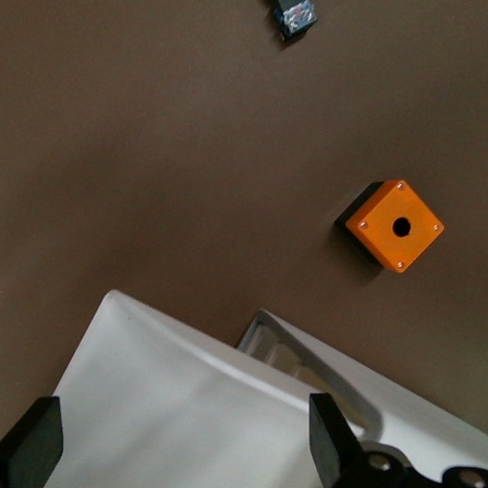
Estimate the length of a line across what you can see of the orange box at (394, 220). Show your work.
Real size ~ 8.0 cm
Edge pixels: (367, 249), (418, 196)
Size in pixels = sqrt((418 - 367)**2 + (249 - 196)**2) = 74 px
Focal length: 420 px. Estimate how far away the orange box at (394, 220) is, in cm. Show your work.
Depth = focal length * real size / size in pixels = 420 * 8.0 / 74 = 45.4 cm
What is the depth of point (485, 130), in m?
0.53
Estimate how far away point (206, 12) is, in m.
0.47
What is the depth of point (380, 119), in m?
0.51
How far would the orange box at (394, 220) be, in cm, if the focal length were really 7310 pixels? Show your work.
Depth = focal length * real size / size in pixels = 7310 * 8.0 / 74 = 790.3 cm
